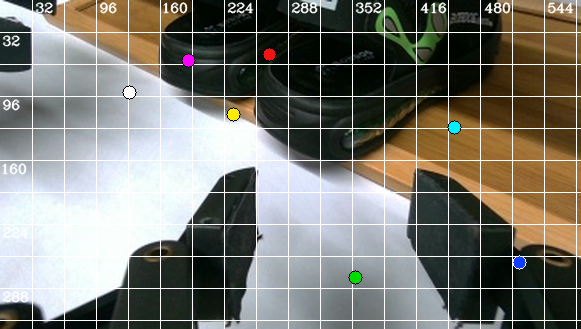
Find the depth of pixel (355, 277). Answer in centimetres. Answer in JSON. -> {"answer_cm": 14.1}
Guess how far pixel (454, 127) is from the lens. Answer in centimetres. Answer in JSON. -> {"answer_cm": 18.4}
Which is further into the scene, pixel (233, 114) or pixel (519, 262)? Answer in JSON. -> {"answer": "pixel (233, 114)"}
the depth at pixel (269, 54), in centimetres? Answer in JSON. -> {"answer_cm": 19.4}
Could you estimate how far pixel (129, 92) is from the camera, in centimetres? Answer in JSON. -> {"answer_cm": 24.0}
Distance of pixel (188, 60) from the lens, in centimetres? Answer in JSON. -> {"answer_cm": 18.7}
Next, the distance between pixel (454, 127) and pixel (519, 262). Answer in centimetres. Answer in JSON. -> {"answer_cm": 13.5}
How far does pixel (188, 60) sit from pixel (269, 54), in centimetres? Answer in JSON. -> {"answer_cm": 4.6}
